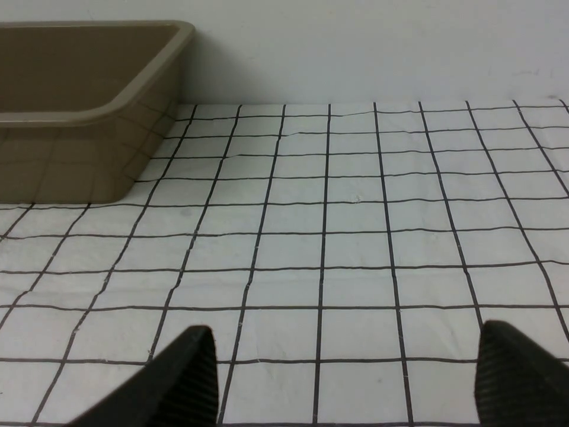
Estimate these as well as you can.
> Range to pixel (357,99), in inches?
Somewhere near 22.6 in.
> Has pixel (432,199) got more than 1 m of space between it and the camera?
No.
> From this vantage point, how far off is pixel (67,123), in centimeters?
About 39.7 cm.
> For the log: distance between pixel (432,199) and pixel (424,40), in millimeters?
About 196 mm.
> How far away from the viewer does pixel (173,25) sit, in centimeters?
I'd say 53.8 cm.
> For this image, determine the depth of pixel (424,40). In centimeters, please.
Estimated at 52.5 cm.
